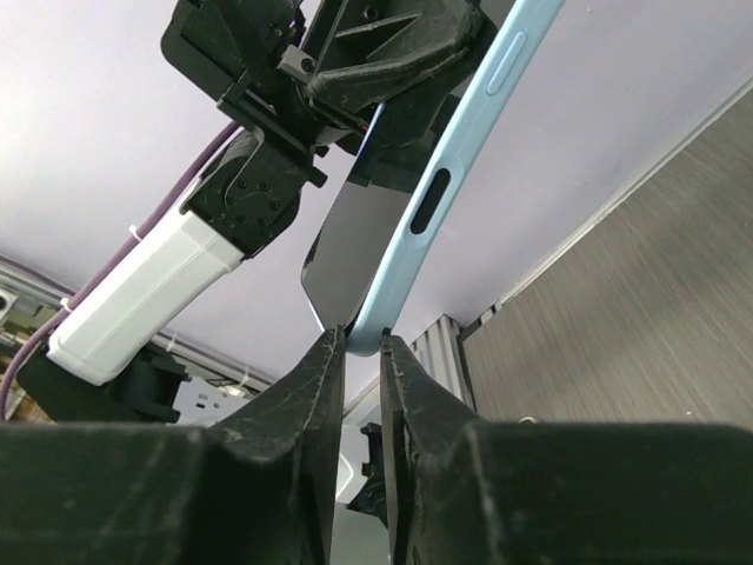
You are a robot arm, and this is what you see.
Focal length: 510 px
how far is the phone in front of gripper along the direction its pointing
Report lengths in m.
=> Approximately 0.041 m.
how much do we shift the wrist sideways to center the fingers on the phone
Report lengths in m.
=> 0.012 m right or so.
